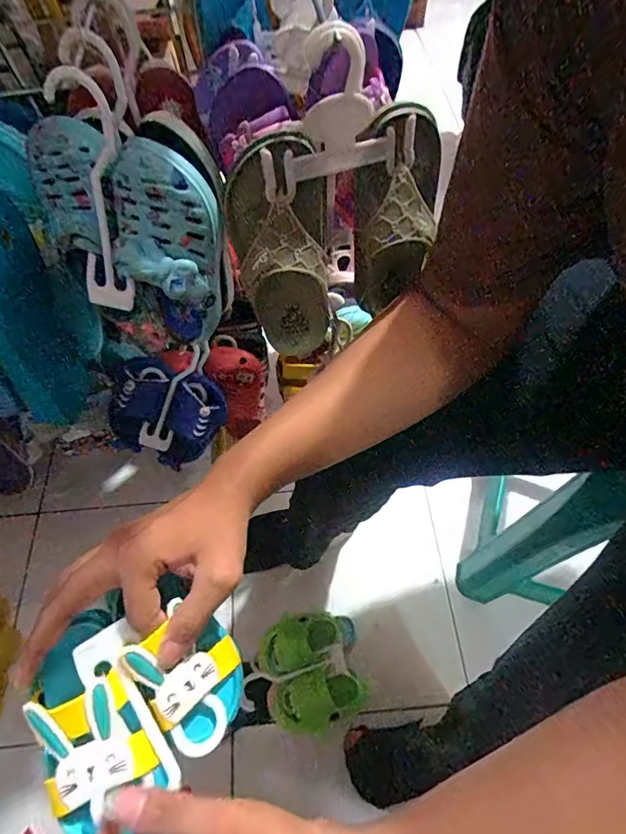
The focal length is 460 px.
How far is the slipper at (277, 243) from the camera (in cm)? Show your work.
Opposite edges: (277, 130), (285, 357)
True size across the view ~ 17.8 cm
Apparent size = sqrt((285 - 277)**2 + (357 - 130)**2) = 227 px
Distance from the camera = focal length * true size / apparent size = 460 * 17.8 / 227 = 36.1 cm
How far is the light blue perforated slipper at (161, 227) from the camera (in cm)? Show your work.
Opposite edges: (172, 149), (179, 340)
True size across the view ~ 15.7 cm
Apparent size = sqrt((179 - 172)**2 + (340 - 149)**2) = 191 px
Distance from the camera = focal length * true size / apparent size = 460 * 15.7 / 191 = 37.8 cm
